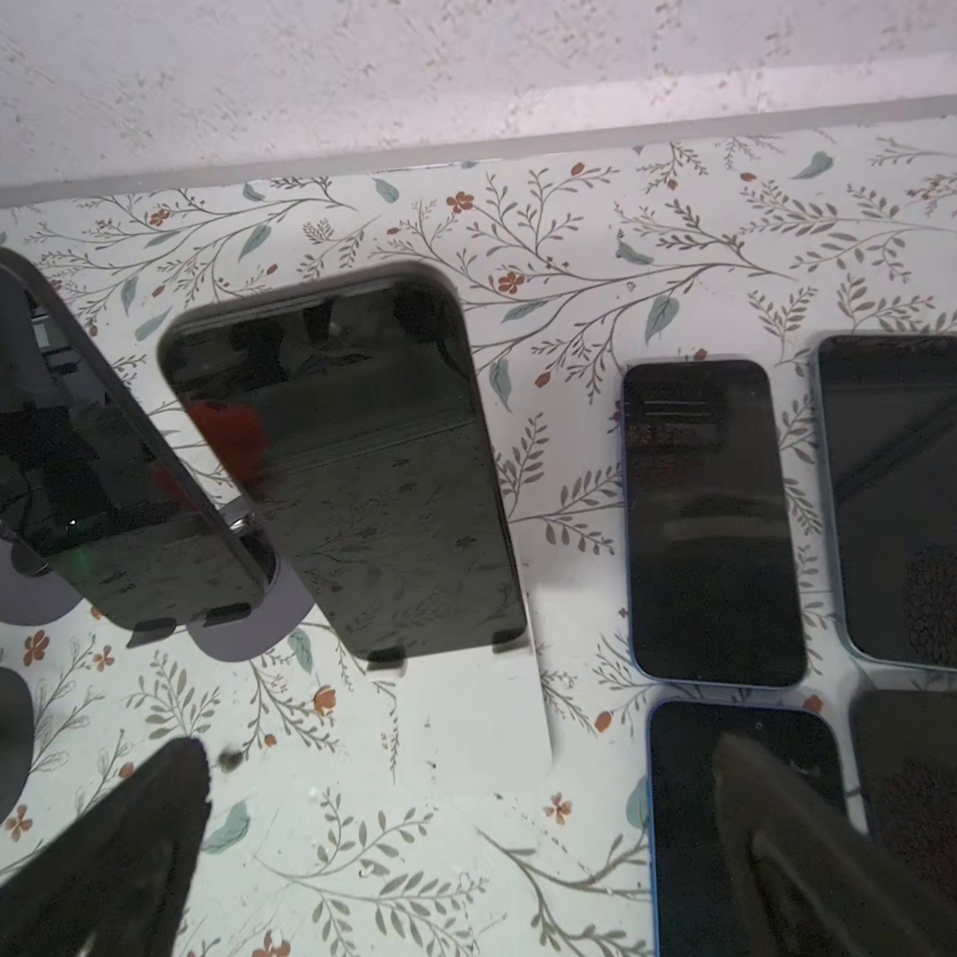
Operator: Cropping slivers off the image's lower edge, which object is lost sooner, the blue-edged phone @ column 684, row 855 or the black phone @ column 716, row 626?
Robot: the blue-edged phone
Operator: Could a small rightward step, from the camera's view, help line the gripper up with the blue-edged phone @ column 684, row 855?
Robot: yes
